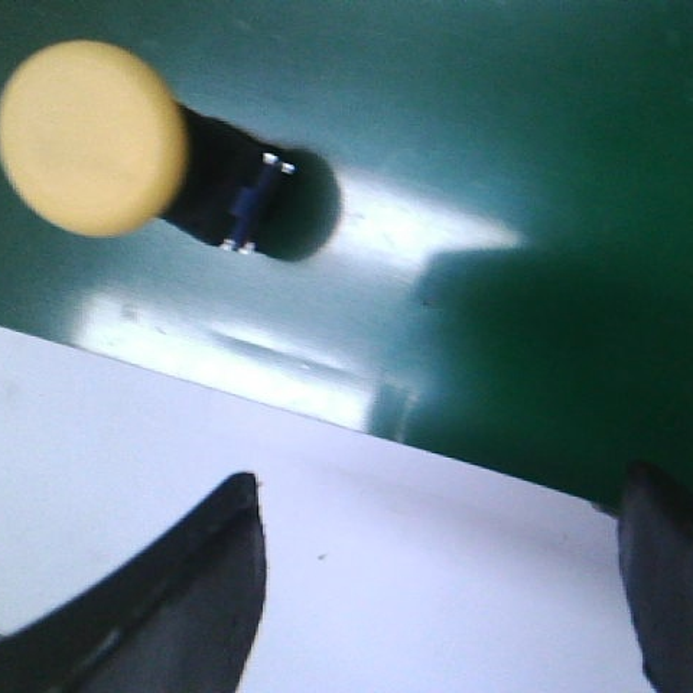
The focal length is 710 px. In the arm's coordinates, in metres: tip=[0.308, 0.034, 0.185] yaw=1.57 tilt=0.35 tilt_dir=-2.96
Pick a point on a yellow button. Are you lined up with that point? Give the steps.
Yellow button: at (91, 129)
Where the gripper would land: (475, 430)
Error right in the image ≈ -0.073 m
Error up in the image ≈ 0.074 m
Image right, in the arm's axes = (cos(yaw), sin(yaw)) = (cos(1.57), sin(1.57)) = (0.001, 1.000)
Image up, in the arm's axes = (-sin(yaw), cos(yaw)) = (-1.000, 0.001)
Move = error right · image right + error up · image up = -0.073 · (0.001, 1.000) + 0.074 · (-1.000, 0.001) = (-0.074, -0.073) m
New position = tip + move = (0.308, 0.034) + (-0.074, -0.073) = (0.234, -0.039) m
Length of the move = √((-0.074)² + (-0.073)²) = 0.104 m
Lined up (within 0.02 m)? 0.104 ≥ 0.02, so no
